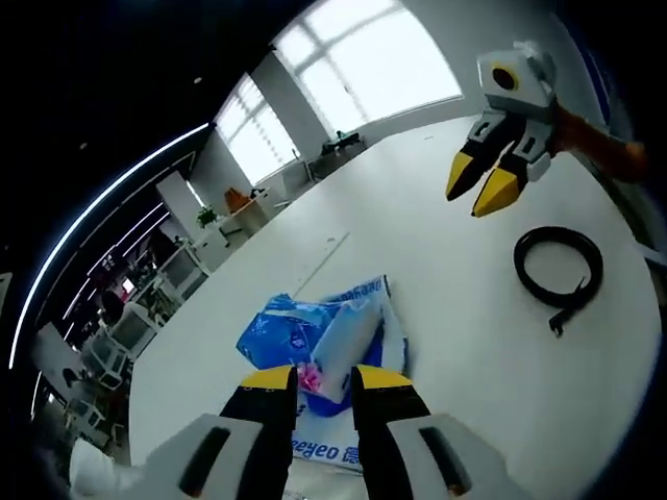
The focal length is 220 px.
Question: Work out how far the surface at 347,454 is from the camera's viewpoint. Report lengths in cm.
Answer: 12.5 centimeters

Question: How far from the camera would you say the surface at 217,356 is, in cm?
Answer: 34.5 centimeters

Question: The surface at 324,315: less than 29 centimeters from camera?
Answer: Yes

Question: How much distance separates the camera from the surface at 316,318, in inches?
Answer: 7.2 inches

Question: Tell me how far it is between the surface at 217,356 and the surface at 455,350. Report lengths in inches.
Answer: 14.9 inches

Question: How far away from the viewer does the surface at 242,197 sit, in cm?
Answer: 325.3 centimeters

